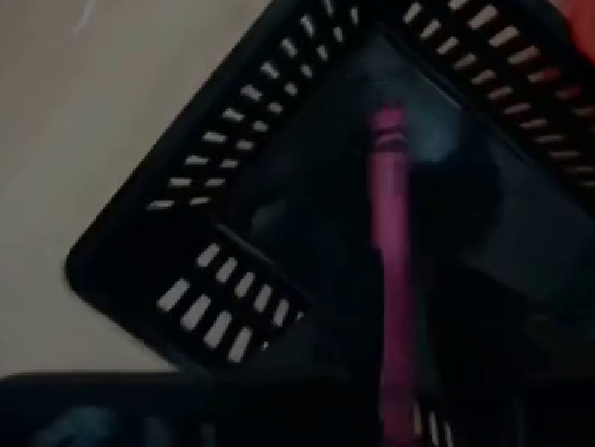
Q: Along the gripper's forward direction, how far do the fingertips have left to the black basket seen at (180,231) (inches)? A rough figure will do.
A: 1 inch.
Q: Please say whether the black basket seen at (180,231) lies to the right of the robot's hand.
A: No.
